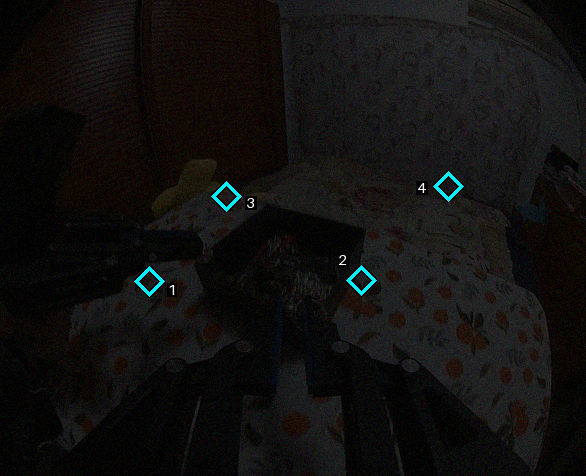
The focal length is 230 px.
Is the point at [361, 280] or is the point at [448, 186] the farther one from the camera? the point at [448, 186]
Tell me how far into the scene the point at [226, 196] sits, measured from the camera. 17.7 inches
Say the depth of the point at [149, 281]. 10.3 inches
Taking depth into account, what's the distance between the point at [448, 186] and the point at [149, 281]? 83.9 inches
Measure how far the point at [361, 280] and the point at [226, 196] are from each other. 12.9 inches
